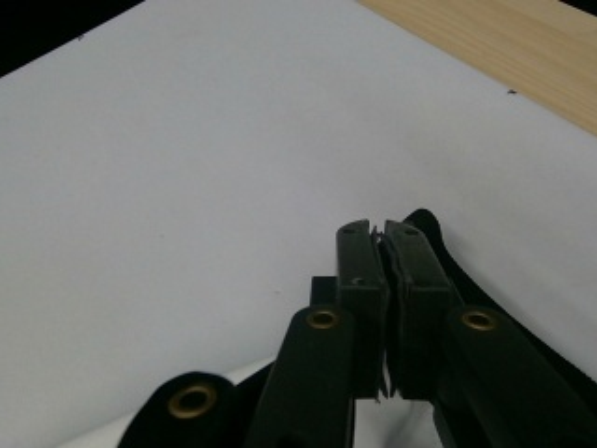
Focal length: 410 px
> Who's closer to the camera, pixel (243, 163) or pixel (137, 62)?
Pixel (243, 163).
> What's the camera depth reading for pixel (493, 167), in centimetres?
14.8 cm.
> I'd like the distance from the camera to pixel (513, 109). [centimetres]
16.1 cm.
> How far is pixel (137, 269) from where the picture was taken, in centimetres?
15.5 cm.
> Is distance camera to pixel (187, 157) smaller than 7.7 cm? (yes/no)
No.
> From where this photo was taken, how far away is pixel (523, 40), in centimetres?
21.1 cm.
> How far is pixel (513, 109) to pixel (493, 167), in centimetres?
3.3 cm.
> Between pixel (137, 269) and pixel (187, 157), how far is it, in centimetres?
5.3 cm.
